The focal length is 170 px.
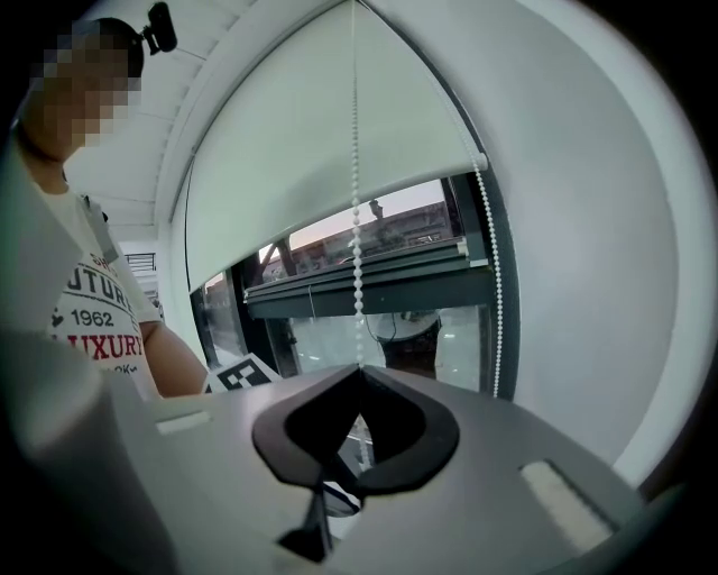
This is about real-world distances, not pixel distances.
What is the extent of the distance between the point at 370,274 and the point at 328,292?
0.429 feet

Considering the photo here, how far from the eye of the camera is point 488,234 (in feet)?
0.850

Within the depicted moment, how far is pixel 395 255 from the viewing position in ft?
1.160

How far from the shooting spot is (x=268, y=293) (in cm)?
55.0

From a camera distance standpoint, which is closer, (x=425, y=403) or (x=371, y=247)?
(x=425, y=403)

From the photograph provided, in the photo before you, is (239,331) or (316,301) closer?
(316,301)

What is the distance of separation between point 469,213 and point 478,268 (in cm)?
10.3

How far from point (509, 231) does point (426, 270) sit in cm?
16.3

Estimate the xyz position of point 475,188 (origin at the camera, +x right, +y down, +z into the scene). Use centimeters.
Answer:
(20.5, -17.4, 25.5)

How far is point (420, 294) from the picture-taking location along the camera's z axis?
340 mm

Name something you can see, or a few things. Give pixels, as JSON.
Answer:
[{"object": "blind", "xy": [304, 157]}, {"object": "bead chain", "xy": [357, 242]}]

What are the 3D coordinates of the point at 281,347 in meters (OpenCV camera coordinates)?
(-0.394, 0.310, 0.736)

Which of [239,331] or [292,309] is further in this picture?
[239,331]

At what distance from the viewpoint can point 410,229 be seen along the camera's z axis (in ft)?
1.293

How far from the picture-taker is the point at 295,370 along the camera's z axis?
74.3 centimetres

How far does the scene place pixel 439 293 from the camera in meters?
0.323

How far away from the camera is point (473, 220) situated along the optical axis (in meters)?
0.266

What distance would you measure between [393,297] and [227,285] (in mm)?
724
